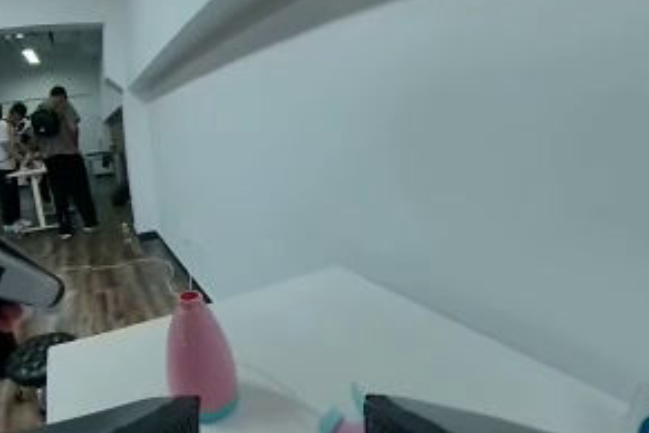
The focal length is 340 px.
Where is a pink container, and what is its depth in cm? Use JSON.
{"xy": [201, 360], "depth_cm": 34.1}
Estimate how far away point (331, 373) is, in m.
0.43
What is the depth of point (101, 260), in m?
2.80
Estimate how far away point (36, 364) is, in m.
1.16
